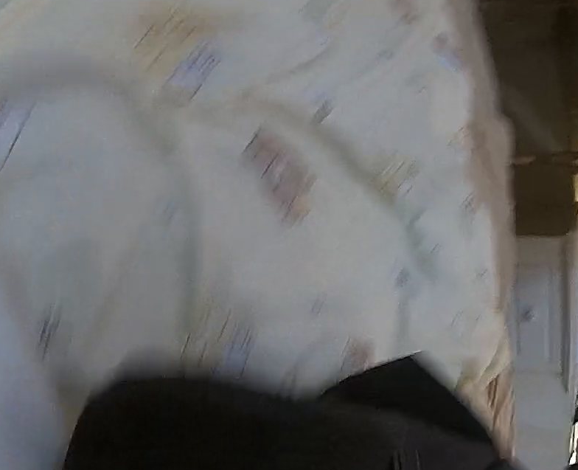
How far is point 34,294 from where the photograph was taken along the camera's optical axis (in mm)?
159

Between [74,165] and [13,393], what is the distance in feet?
0.305

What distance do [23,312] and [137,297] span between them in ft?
0.188

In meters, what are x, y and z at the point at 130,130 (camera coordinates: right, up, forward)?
(-0.075, 0.051, 0.201)

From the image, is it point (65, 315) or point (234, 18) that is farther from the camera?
point (234, 18)

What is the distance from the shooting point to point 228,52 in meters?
0.247

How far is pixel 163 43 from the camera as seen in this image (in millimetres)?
213

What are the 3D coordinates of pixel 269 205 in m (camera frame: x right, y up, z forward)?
(-0.012, 0.018, 0.272)

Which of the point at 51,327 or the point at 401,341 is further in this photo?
the point at 401,341

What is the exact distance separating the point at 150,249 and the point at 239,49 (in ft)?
0.419

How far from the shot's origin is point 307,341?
0.955 feet

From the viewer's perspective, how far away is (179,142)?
22.3 centimetres

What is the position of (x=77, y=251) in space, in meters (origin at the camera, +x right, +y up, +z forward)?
(-0.089, -0.003, 0.177)

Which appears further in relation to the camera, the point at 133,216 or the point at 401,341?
the point at 401,341

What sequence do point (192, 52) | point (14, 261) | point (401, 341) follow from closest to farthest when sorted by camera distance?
point (14, 261), point (192, 52), point (401, 341)

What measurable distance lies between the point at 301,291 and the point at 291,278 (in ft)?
0.039

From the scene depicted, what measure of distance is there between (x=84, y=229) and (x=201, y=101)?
0.094m

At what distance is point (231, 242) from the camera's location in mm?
249

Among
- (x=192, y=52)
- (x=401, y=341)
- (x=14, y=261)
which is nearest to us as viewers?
(x=14, y=261)

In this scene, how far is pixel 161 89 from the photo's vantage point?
0.214 meters

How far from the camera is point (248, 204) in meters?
0.260

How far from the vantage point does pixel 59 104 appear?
170 millimetres
